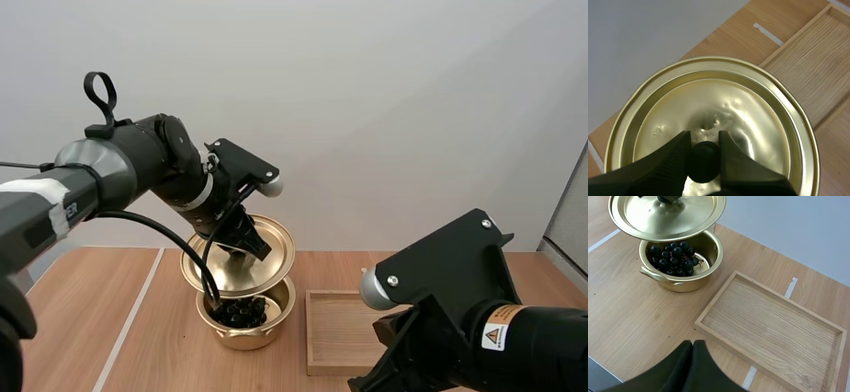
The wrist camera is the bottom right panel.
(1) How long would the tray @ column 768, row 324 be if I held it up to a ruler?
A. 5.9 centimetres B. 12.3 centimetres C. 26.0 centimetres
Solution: C
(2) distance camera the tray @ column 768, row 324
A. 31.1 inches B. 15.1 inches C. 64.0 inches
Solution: B
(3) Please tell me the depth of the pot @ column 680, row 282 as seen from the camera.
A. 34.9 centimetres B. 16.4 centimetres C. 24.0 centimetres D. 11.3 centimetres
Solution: A
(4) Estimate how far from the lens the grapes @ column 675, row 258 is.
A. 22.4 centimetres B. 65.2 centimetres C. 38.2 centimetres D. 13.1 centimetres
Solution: C
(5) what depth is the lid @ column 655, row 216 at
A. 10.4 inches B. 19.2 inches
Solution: A
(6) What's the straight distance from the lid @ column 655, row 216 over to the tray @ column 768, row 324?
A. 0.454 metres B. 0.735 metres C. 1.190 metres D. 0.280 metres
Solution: D
